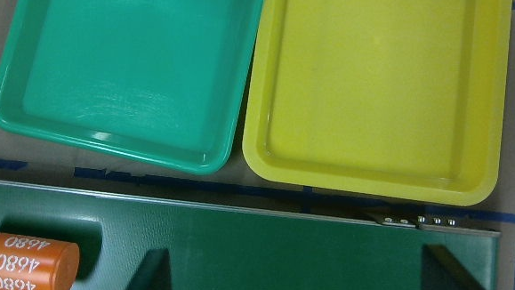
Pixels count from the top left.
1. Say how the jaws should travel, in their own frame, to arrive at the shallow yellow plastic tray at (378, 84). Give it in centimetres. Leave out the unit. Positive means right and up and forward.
(11.3, 5.0, 29.8)
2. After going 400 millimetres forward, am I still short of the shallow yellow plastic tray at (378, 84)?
No.
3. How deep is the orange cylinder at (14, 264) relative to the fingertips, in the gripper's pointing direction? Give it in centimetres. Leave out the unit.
16.8
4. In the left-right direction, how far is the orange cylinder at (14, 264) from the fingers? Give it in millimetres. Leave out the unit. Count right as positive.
-216
